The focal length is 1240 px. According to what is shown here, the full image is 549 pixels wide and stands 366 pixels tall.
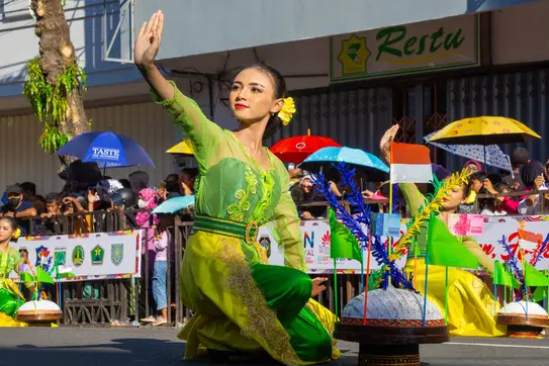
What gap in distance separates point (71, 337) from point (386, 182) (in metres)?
4.64

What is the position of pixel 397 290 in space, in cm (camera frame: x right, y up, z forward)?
(67, -58, 670)

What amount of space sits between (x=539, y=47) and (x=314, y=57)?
158 inches

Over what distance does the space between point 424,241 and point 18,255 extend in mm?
7814

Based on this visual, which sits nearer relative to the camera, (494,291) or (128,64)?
(494,291)

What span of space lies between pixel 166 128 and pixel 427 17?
7987 millimetres

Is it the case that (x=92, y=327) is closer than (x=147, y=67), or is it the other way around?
(x=147, y=67)

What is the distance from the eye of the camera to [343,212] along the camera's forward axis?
22.2 ft

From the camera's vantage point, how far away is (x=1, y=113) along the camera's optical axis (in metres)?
25.2

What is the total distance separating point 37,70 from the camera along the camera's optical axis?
19.3m

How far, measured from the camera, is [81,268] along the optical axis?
15156 millimetres

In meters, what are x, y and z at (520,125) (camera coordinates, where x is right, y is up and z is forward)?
(2.65, 0.62, 13.39)

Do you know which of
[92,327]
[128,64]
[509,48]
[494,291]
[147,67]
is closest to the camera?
[147,67]

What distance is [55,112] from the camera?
1886 cm

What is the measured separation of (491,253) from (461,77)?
607cm

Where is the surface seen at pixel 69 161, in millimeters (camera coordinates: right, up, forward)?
(-3090, 327, 18705)

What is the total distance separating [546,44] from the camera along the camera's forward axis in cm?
1602

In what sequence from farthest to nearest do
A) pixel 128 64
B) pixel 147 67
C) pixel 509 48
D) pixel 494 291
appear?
pixel 128 64
pixel 509 48
pixel 494 291
pixel 147 67

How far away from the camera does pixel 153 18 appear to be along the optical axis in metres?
6.45

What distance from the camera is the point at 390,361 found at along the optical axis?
6585 millimetres

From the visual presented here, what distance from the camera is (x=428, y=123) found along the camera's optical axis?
1766 cm

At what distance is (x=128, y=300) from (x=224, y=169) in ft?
27.2

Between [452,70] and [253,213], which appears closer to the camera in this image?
[253,213]
